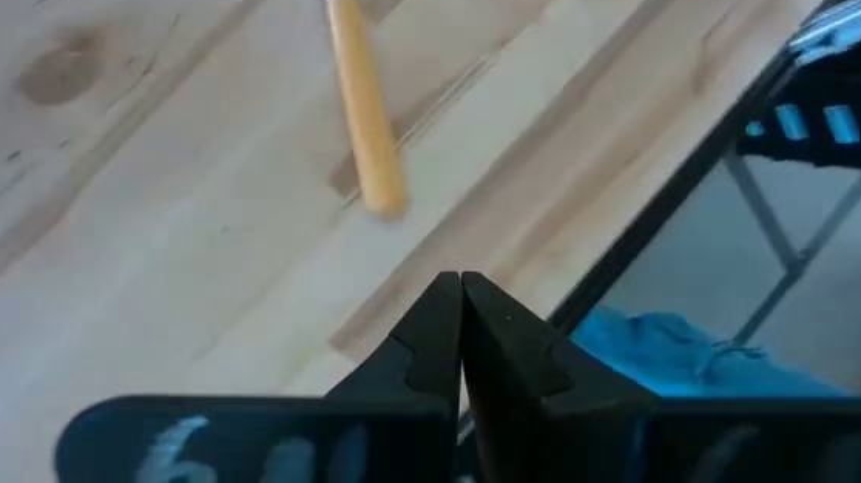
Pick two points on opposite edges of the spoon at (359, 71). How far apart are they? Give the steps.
True size ≈ 1.7 cm
Endpoints: (338, 77), (375, 67)
Size in pixels = sqrt((375 - 338)^2 + (77 - 67)^2) = 38 px
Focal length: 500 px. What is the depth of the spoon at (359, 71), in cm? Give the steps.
Depth = focal length * true size / size in pixels = 500 * 1.7 / 38 = 22.4 cm
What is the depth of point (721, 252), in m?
1.683
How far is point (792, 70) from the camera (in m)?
0.324
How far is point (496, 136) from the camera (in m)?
0.254
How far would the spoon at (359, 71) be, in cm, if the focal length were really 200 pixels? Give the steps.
Depth = focal length * true size / size in pixels = 200 * 1.7 / 38 = 8.9 cm
